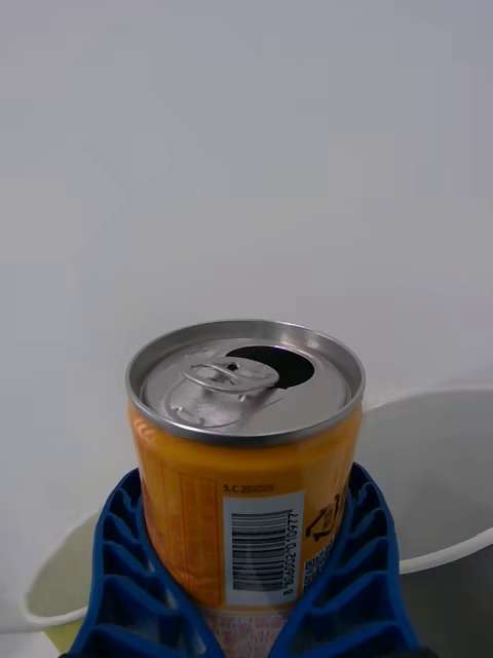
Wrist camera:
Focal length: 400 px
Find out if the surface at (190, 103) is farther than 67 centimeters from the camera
no
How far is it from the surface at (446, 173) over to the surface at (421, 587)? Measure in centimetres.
roughly 29.4 centimeters
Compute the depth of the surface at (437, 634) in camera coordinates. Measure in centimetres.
Depth: 20.0 centimeters.
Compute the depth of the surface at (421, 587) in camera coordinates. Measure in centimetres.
Approximately 19.0 centimeters.
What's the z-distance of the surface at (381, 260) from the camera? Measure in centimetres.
Looks like 34.8 centimeters.
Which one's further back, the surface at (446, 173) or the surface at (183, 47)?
The surface at (183, 47) is further.
